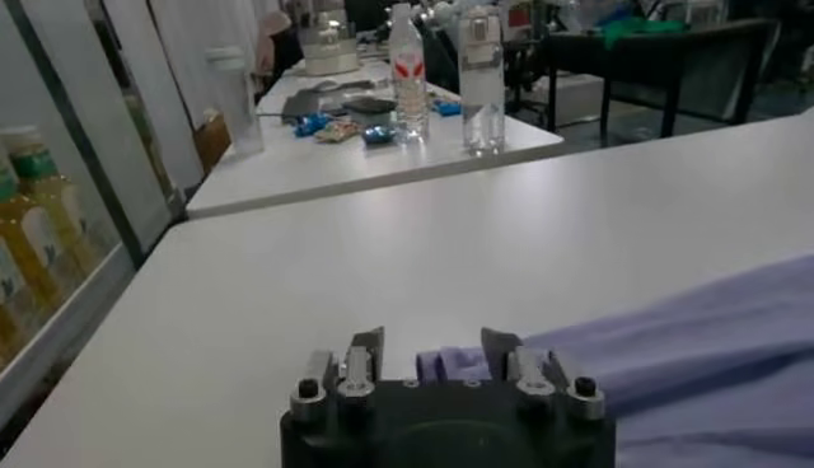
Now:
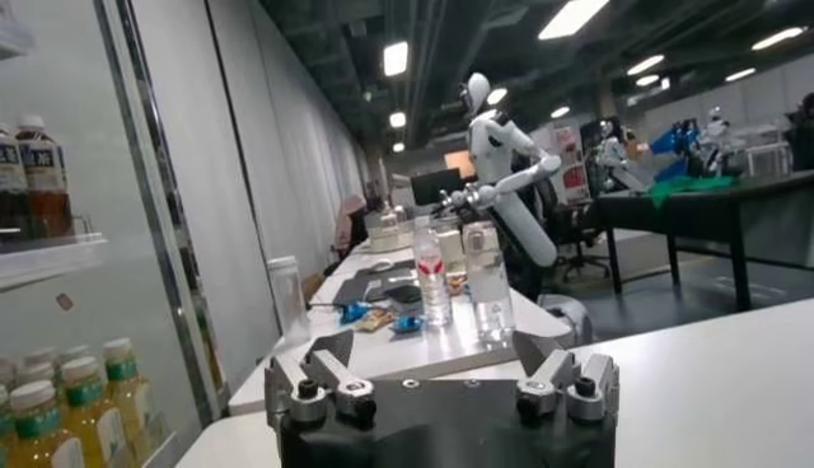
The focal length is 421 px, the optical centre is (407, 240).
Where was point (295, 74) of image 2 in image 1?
out of view
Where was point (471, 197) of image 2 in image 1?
[425, 14]
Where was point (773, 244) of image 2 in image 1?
[699, 96]
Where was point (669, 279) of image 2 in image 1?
[597, 127]
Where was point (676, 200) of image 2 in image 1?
[627, 41]
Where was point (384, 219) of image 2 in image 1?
[323, 35]
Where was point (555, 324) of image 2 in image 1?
[543, 136]
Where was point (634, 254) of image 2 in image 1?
[567, 103]
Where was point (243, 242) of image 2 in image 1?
[146, 54]
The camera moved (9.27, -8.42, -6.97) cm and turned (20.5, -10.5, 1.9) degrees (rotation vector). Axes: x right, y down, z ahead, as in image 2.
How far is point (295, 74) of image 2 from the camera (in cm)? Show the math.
In image 1: out of view, so can't triangulate
Depth by eye ~ 527.9 cm
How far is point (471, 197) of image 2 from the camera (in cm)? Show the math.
In image 1: (425, 14)
Lens distortion: small
Without the rotation = (425, 14) rotated by (-20.5, 10.5, -1.9) degrees = (493, 179)
Parallax in x = 493 - 471 = 22 px
Pixels from centre = 493 - 407 = 86 px
Depth = (focal length * move right - pixels from centre * move ahead) / parallax = (421 * 9.27 - 86 * (-6.97)) / 22 = (3902.67 - (-599.42)) / 22 = 4502.09 / 22 = 204.6 cm
